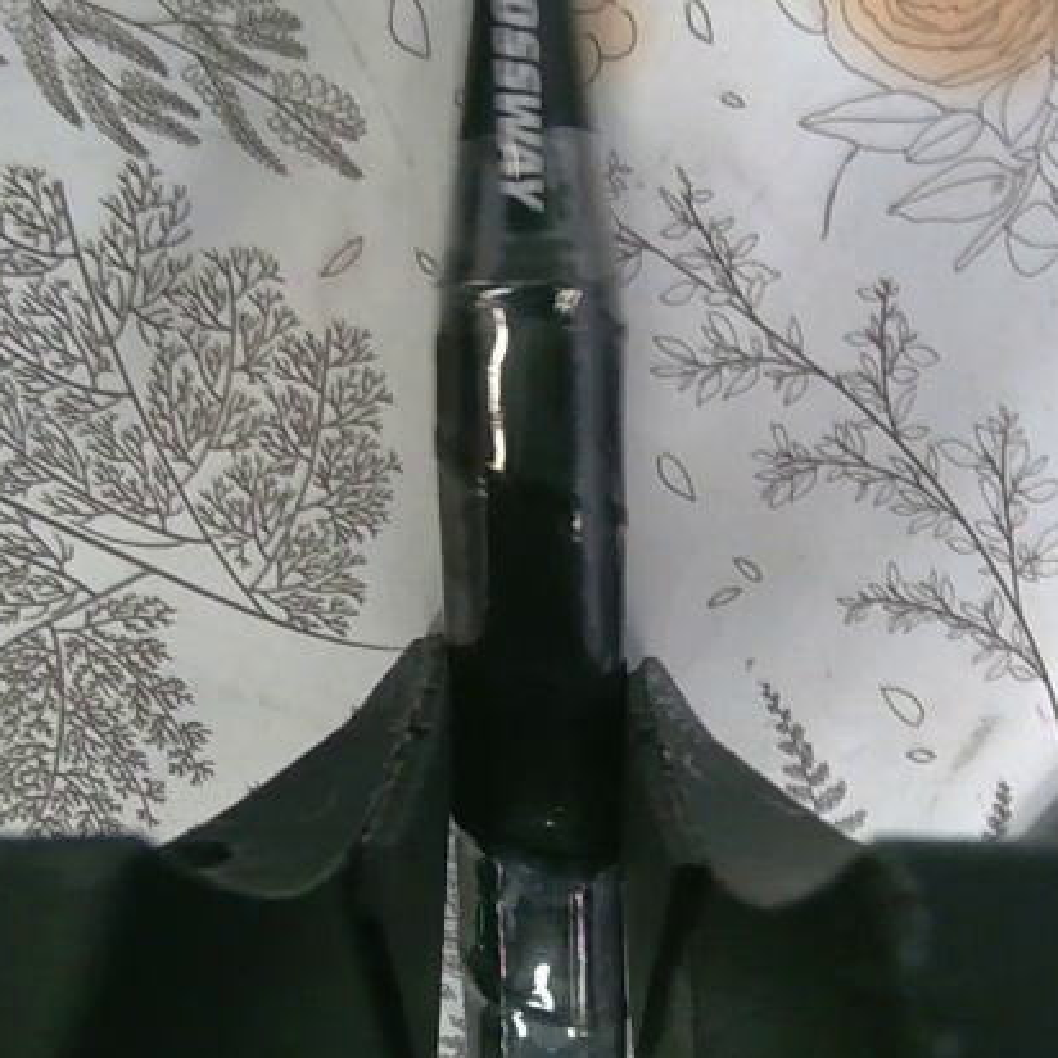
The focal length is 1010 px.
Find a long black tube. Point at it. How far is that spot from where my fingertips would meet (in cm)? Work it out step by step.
Where the fingertips would meet: at (538, 673), depth ≈ 14.9 cm
Long black tube: at (532, 509), depth ≈ 12.3 cm
Ahead = object depth − fingertip depth = 12.3 − 14.9 = -2.6 cm
Right of the fingertips ≈ 0.0 cm
Down from the fingertips ≈ -2.3 cm
Straight-line distance = √(ahead² + right² + down²) = √((-2.6)² + 0.0² + (-2.3)²) = 3.5 cm
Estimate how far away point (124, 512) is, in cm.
14.5
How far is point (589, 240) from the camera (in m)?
0.120
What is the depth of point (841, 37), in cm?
13.4
